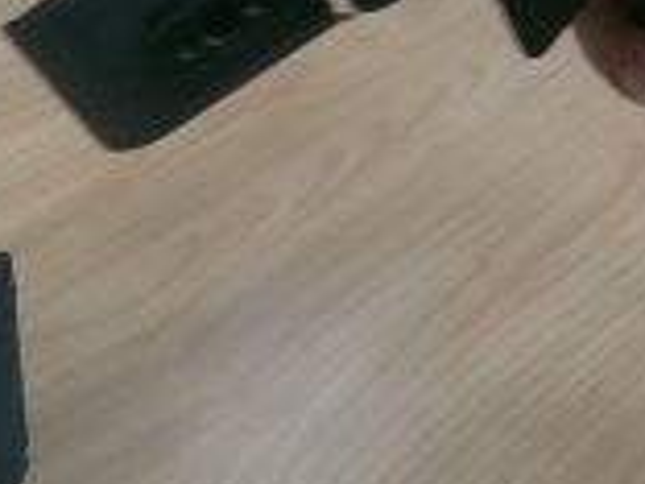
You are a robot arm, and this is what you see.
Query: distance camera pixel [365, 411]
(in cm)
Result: 34.5 centimetres
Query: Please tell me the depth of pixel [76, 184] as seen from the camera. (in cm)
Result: 41.4 centimetres
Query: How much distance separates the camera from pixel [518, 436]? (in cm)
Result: 34.5 centimetres
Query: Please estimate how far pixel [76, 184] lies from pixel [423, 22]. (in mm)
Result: 241 millimetres
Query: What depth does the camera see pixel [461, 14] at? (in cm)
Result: 55.6 centimetres
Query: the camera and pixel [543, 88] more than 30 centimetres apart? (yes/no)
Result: yes
